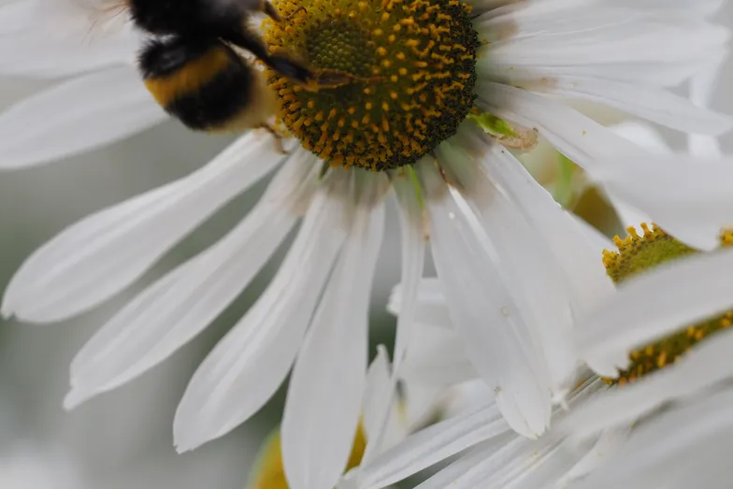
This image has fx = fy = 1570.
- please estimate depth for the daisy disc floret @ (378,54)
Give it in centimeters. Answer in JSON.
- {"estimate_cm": 11.3}
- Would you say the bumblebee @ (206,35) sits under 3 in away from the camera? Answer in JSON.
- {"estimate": false}
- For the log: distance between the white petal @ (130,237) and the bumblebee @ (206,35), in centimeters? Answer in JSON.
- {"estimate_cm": 1.9}
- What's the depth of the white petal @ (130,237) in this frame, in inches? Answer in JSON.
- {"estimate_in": 5.0}
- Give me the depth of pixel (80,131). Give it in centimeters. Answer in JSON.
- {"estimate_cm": 13.0}
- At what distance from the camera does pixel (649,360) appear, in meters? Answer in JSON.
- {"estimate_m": 0.106}
